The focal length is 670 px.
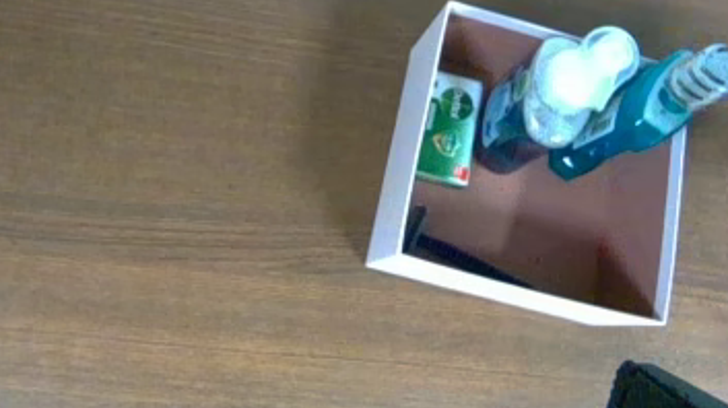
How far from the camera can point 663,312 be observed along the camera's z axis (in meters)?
0.472

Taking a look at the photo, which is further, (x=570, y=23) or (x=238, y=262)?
(x=570, y=23)

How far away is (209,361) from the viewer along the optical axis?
1.615 feet

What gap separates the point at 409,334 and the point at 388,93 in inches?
7.73

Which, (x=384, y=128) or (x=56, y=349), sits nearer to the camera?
(x=56, y=349)

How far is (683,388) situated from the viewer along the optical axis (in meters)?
0.088

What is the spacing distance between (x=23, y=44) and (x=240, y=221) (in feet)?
0.735

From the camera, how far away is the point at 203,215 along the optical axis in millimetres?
510

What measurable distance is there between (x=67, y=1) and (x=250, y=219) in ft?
0.768

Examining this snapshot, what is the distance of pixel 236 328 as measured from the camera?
50.1cm

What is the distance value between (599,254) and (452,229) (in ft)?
0.408

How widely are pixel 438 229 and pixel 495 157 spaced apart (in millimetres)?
74

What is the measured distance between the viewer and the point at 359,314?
0.523 metres

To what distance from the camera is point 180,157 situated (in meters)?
0.514

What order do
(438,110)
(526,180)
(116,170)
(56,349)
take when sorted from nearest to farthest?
(56,349)
(116,170)
(438,110)
(526,180)

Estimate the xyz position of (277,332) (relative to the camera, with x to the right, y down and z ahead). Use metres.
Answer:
(-0.067, 0.097, 0.507)

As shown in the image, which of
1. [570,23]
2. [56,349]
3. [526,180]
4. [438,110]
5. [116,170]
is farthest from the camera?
[570,23]

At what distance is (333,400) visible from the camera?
0.507 metres

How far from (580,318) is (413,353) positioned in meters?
0.128

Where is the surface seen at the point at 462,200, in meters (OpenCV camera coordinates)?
(0.079, -0.003, 0.558)

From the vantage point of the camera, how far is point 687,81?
0.432 metres

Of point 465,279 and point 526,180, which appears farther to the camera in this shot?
point 526,180

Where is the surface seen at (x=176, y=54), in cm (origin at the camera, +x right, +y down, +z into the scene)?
(-15.3, -12.2, 52.8)
